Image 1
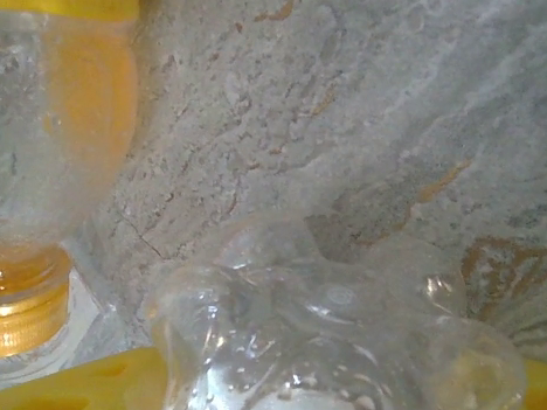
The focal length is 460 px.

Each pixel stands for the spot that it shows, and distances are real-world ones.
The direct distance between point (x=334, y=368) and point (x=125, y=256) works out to 3.6 in.
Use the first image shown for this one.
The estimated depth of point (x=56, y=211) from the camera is 3.9 in.
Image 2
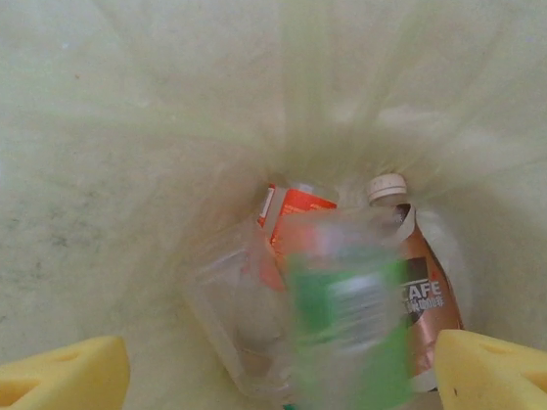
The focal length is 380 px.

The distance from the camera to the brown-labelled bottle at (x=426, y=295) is 10.6 in.
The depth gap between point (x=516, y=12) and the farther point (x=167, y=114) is 1.4 in.
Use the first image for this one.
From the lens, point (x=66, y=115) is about 3.4 in away.
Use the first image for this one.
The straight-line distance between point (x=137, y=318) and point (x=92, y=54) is 3.3 in.
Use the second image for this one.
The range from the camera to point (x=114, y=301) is 7.6 in.
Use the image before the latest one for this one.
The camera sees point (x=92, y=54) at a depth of 3.4 in.
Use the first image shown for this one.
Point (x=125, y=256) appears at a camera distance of 5.4 in.
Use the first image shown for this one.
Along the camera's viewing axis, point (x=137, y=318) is 5.6 in out.
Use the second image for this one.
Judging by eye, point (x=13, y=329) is 5.4 in from the camera.
